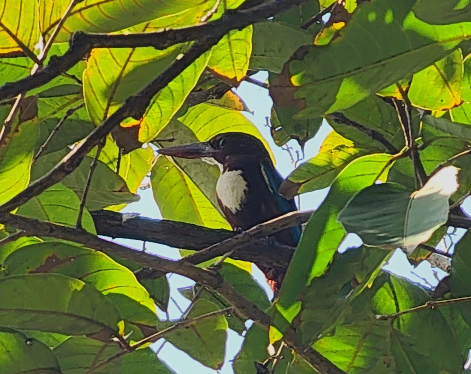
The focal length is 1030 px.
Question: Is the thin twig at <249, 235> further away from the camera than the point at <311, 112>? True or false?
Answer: true

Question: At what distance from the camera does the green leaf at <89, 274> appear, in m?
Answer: The green leaf at <89, 274> sits about 0.911 m away.

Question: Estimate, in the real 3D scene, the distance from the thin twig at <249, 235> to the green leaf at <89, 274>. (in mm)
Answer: They're about 156 mm apart.

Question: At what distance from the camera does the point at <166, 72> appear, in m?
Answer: That's 0.847 m.

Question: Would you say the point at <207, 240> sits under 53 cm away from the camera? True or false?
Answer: false

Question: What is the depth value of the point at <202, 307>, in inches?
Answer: 39.1 in, roughly.

